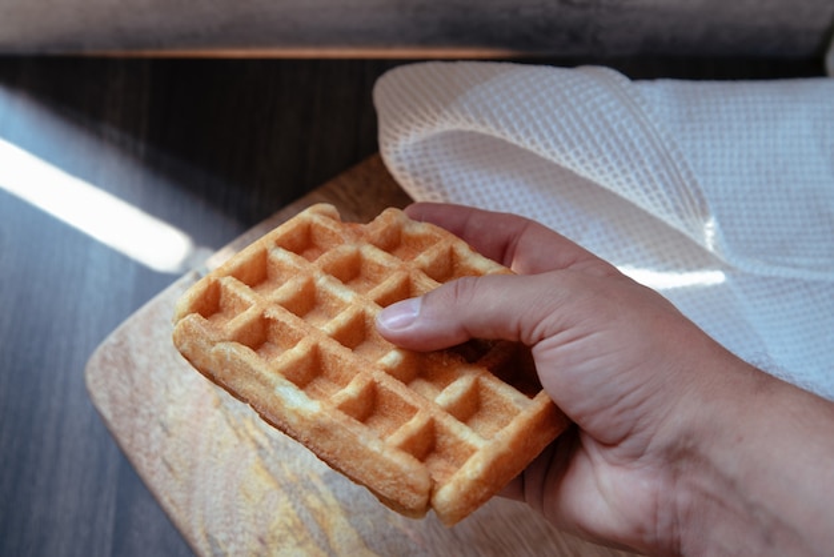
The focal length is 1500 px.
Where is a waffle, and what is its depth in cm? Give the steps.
Pixel: (360, 375)
Edges: (224, 265), (525, 465)
Span in pixels = √((525 - 224)² + (465 - 265)²) = 361 px
Actual span ≈ 11.5 cm
Depth = focal length × actual span / span in pixels = 1500 × 11.5 / 361 = 47.8 cm
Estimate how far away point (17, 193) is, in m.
0.64
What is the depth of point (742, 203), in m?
0.59
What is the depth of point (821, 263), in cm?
58.4
